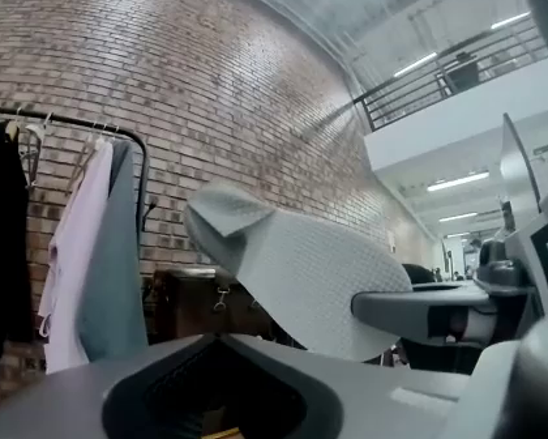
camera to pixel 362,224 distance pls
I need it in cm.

Roughly 226.6 cm.

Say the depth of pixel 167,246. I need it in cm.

Roughly 75.4 cm.

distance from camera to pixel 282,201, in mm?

It's about 1351 mm away.

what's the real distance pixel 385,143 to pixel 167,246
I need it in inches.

roughly 131.1 in

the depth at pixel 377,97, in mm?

3426 mm from the camera.

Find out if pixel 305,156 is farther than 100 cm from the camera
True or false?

true

